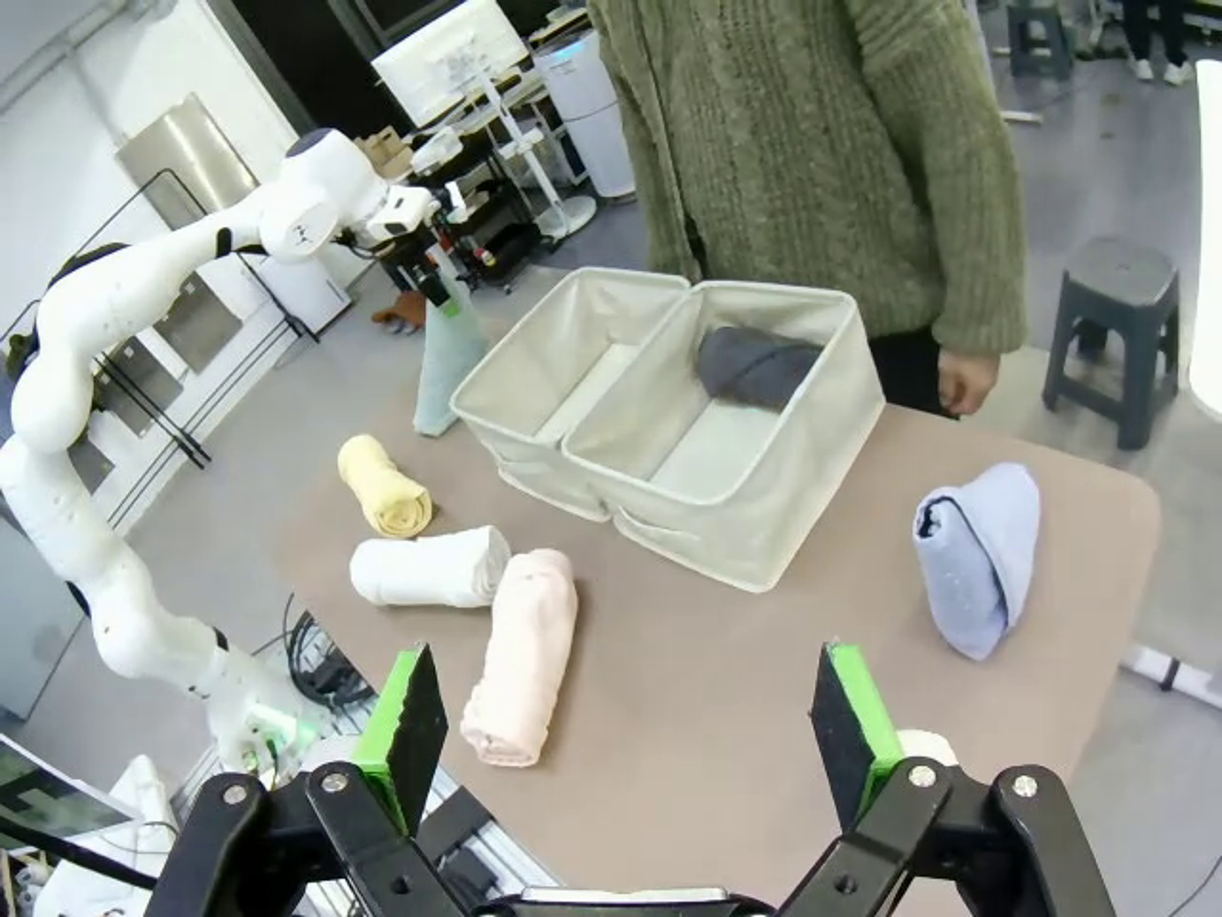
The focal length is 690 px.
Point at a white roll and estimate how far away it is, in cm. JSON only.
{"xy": [455, 568], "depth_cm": 76.2}
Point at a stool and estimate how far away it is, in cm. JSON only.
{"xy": [1121, 285], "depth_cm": 126.1}
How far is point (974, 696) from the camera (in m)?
0.503
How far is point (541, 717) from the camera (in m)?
0.624
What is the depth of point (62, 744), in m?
2.641
